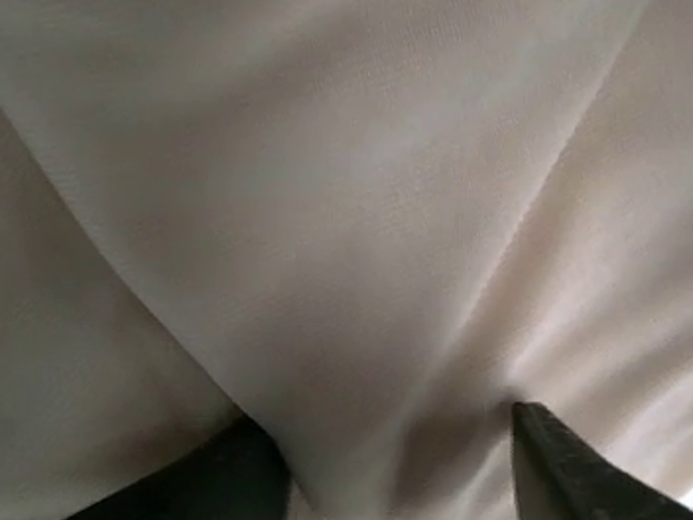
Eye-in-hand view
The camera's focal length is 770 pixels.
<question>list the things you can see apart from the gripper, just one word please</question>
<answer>fabric</answer>
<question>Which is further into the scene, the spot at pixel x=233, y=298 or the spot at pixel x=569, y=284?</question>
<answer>The spot at pixel x=569, y=284.</answer>
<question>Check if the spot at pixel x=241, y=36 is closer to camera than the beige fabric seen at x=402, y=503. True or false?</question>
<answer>True.</answer>
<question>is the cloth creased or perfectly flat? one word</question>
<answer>creased</answer>
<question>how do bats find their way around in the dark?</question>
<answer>many bats use echolocation, making high-pitched sounds and listening for the echoes.</answer>
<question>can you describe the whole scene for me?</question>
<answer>a soft, beige-looking cloth fills nearly the whole view, with long creases and folds running across it. two dark gripper fingertips poke in at the bottom edge, and there's a bright patch in the lower right corner.</answer>
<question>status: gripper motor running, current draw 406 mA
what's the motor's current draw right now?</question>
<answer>406 mA</answer>
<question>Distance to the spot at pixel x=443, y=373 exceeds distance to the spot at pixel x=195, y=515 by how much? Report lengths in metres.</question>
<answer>0.050 m.</answer>
